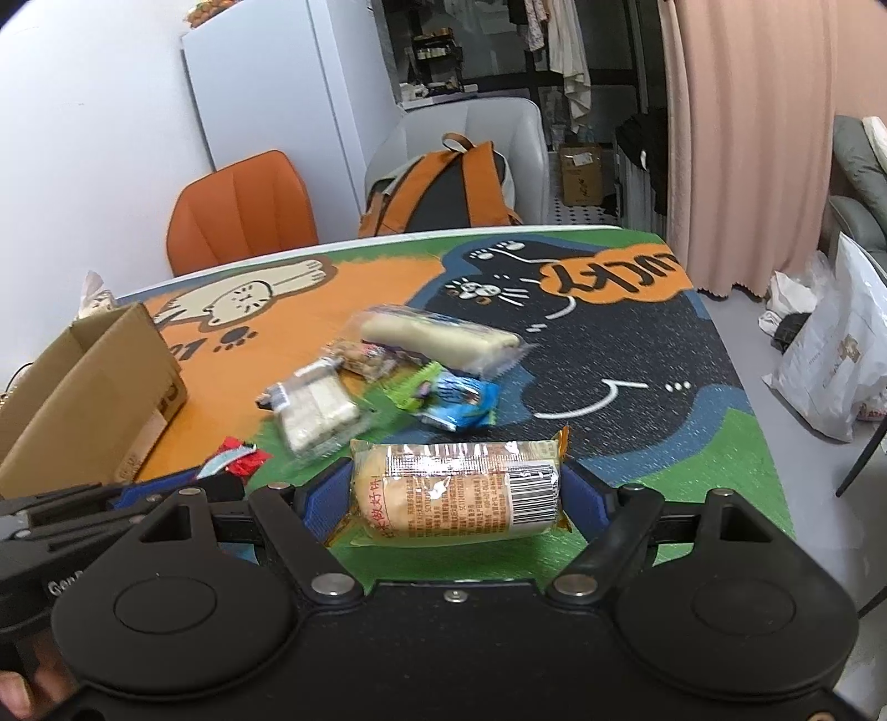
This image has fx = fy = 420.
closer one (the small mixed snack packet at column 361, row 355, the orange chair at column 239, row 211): small mixed snack packet
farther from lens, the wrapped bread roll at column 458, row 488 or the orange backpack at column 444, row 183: orange backpack
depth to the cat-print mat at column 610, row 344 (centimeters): 28.8
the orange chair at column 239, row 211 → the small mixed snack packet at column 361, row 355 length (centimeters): 106.3
